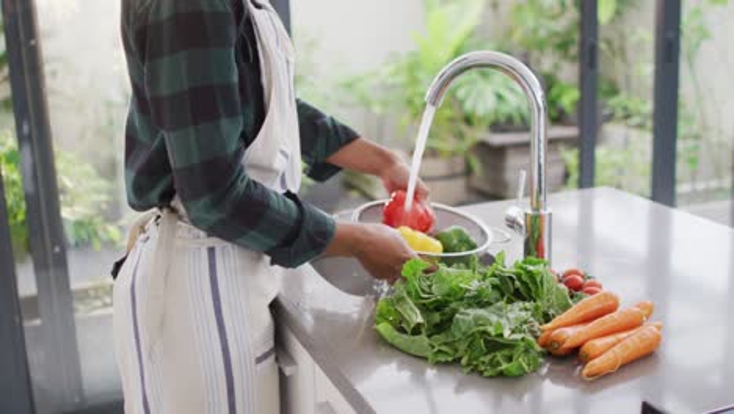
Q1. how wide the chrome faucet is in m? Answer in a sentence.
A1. From the image, the width of the chrome faucet is estimated at 0.21 metres.

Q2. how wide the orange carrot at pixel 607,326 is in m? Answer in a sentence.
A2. From the image, the width of the orange carrot at pixel 607,326 is estimated at 0.03 metres.

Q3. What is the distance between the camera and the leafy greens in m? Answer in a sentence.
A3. The estimated depth of the leafy greens from the camera is 2.06 metres.

